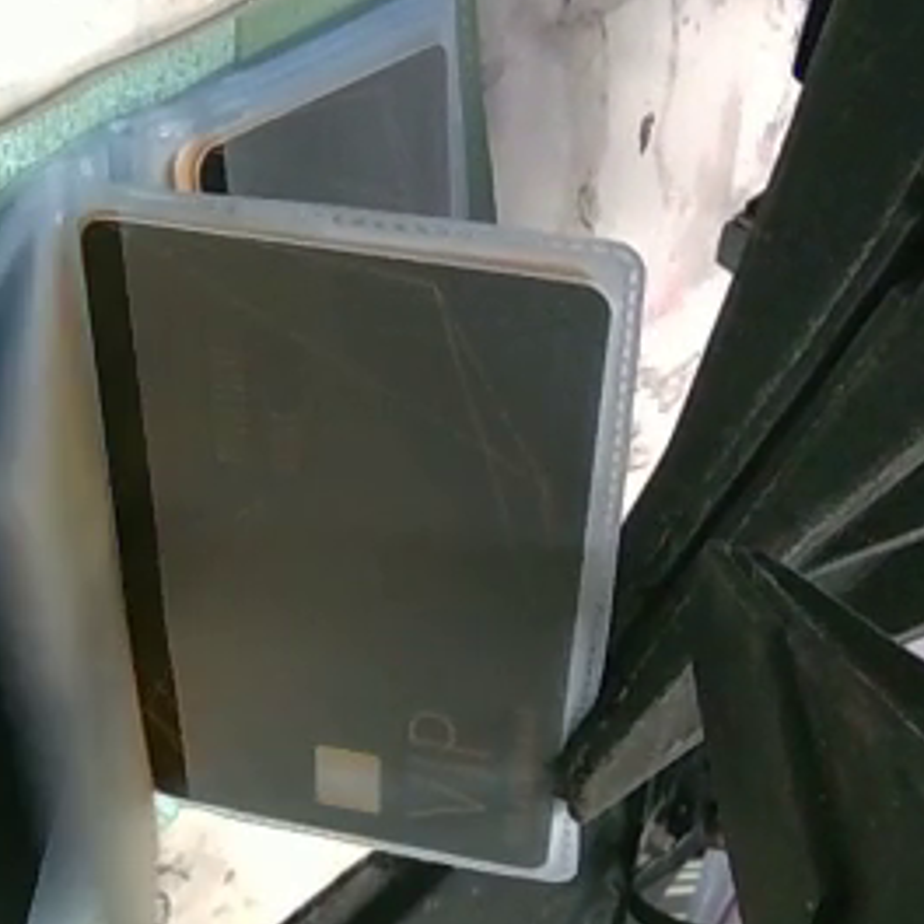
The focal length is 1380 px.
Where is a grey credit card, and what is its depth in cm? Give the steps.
Location: (348, 435)
Edges: (118, 526), (585, 564)
Size in pixels = √((585 - 118)² + (564 - 526)²) = 469 px
Actual size ≈ 5.2 cm
Depth = focal length · actual size / size in pixels = 1380 · 5.2 / 469 = 15.3 cm
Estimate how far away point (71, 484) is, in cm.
14.7
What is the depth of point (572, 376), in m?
0.136
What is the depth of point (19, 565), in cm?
13.6
